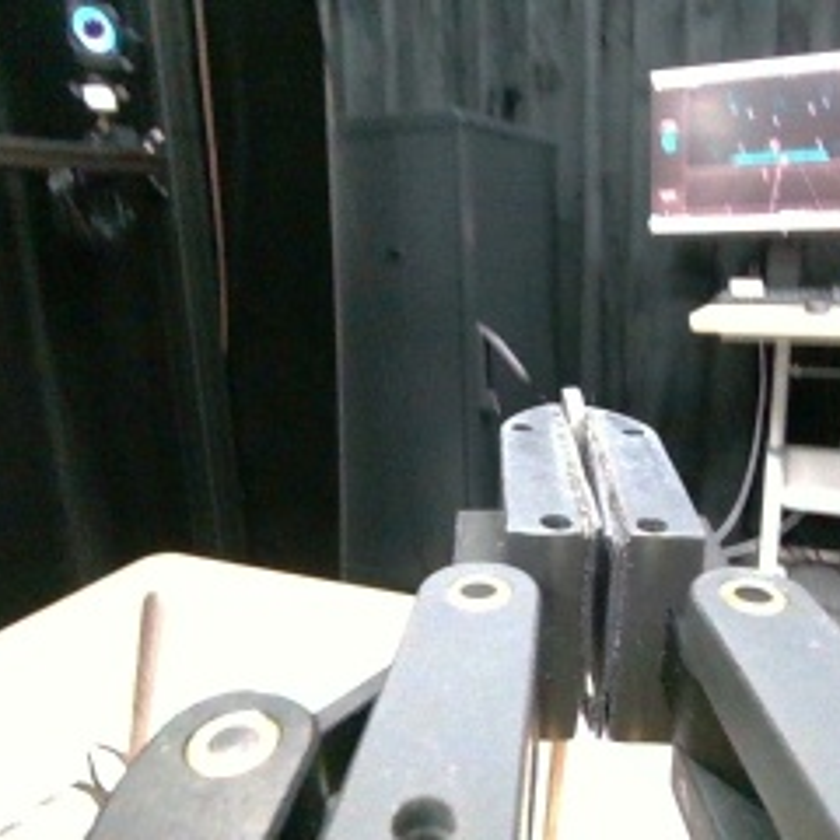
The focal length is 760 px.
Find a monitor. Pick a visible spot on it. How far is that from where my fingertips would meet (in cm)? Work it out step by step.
Where the fingertips would meet: at (566, 464), depth ≈ 11.2 cm
Monitor: at (799, 138), depth ≈ 160.5 cm
Ahead = object depth - fingertip depth = 160.5 - 11.2 = 149.3 cm
Right of the fingertips ≈ 61.3 cm
Down from the fingertips ≈ -60.3 cm
Distance = √(ahead² + right² + down²) = √(149.3² + 61.3² + (-60.3)²) = 172.3 cm
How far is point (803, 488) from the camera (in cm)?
174.8
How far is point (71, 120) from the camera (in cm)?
129.8
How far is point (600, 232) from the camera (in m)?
2.052
